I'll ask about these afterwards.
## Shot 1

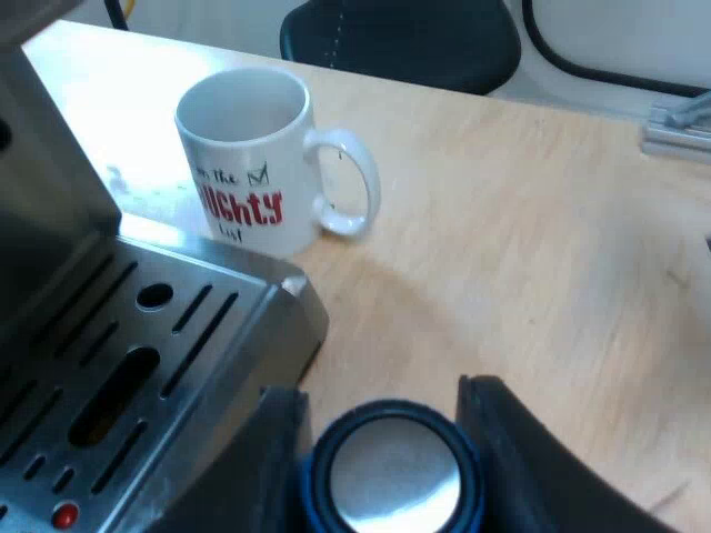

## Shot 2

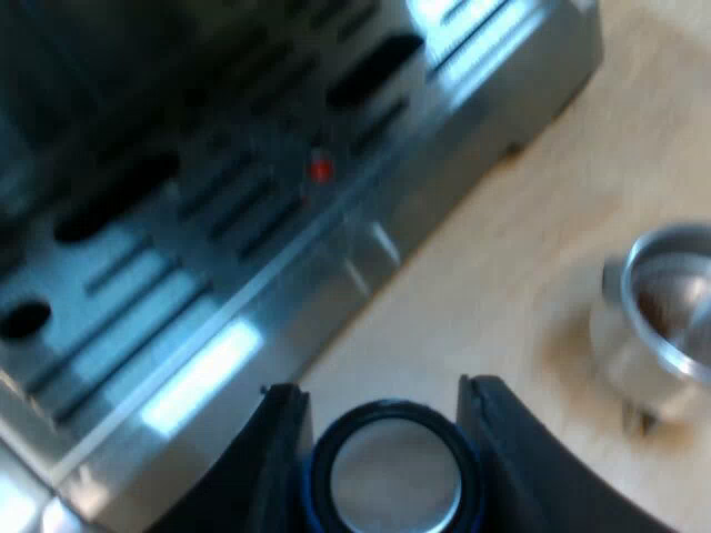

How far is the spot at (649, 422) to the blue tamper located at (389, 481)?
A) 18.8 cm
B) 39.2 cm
A)
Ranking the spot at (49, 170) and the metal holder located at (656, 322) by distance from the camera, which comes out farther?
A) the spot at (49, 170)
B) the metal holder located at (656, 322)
A)
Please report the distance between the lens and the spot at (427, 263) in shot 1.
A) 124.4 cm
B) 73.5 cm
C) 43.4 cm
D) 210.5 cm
C)
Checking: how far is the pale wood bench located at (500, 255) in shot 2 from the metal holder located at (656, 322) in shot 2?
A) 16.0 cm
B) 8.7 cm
B)
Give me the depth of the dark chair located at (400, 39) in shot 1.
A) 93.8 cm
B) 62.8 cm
A)
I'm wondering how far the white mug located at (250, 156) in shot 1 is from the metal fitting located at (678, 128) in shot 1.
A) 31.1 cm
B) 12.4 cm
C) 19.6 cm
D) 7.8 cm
A)
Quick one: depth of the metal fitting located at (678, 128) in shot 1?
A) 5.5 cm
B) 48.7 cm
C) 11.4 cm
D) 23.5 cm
B)
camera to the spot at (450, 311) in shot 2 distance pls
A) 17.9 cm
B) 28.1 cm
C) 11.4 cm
B)
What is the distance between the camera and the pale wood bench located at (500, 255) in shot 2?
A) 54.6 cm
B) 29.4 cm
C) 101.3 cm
B)
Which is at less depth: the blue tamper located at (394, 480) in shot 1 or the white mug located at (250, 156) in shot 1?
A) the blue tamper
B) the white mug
A)
